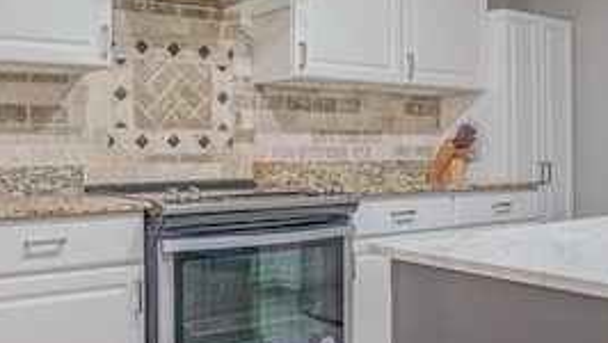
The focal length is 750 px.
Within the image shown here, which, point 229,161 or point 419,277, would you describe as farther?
point 229,161

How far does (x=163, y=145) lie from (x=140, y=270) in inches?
33.3

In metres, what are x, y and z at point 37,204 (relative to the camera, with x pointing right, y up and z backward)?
(-0.84, -0.11, -2.35)

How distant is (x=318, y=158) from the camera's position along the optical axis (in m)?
3.75

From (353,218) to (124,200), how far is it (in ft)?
3.11

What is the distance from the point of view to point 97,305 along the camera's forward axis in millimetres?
2374

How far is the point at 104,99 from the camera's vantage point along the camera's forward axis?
3023 mm

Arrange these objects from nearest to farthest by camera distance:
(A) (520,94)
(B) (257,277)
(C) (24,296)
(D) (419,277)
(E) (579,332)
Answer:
(E) (579,332) → (D) (419,277) → (C) (24,296) → (B) (257,277) → (A) (520,94)

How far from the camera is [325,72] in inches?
132

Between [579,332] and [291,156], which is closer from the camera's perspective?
[579,332]

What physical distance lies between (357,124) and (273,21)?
80 cm

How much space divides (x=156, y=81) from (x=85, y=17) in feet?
1.91

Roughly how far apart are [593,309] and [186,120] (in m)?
2.37

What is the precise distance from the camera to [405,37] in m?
3.63

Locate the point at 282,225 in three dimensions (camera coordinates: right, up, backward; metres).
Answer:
(-0.08, -0.20, -2.71)

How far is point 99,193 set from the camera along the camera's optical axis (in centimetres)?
296

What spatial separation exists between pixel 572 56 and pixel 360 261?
6.39 feet

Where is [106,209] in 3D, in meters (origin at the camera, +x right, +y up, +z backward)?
(-0.64, -0.12, -2.39)

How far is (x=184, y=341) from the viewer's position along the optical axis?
8.20ft

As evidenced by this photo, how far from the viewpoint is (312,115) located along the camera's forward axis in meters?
3.74

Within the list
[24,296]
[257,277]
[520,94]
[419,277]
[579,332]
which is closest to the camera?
[579,332]

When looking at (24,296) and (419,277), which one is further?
(24,296)

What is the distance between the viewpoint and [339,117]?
385cm
